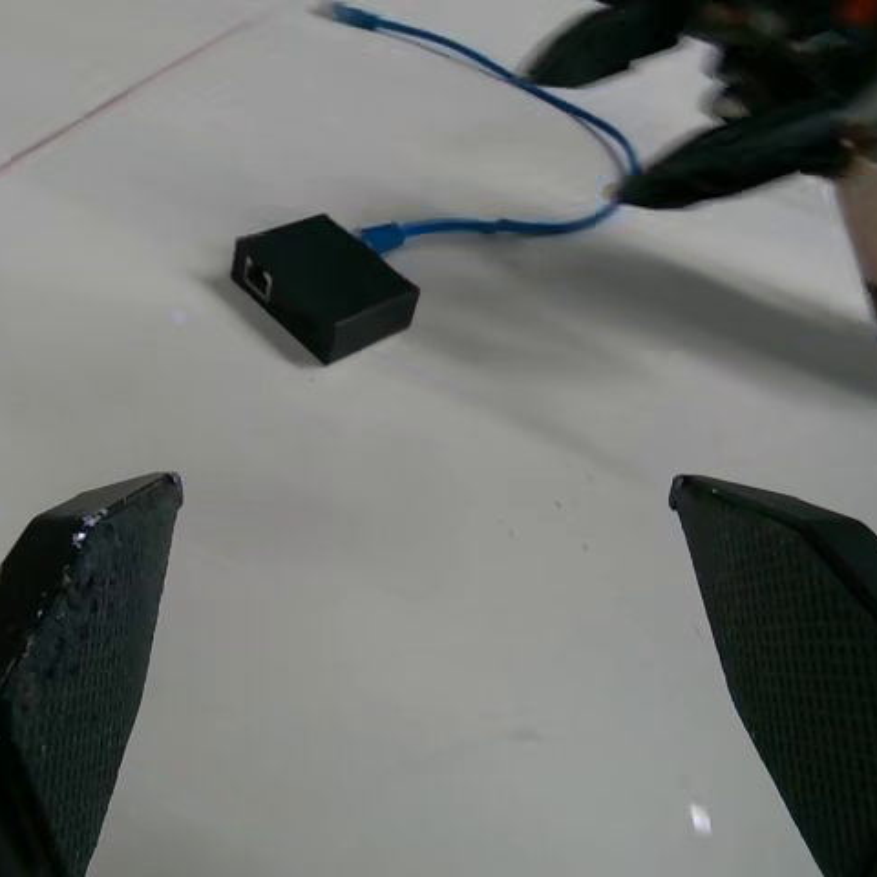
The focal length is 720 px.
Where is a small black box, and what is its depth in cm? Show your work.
Pixel: (322, 284)
Opposite edges: (266, 230), (382, 336)
Size in pixels = √((382 - 266)² + (336 - 230)²) = 157 px
Real size ≈ 5.9 cm
Depth = focal length × real size / size in pixels = 720 × 5.9 / 157 = 27.1 cm
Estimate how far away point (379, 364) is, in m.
0.250
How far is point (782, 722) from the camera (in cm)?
7.6
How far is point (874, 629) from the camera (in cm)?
6.3
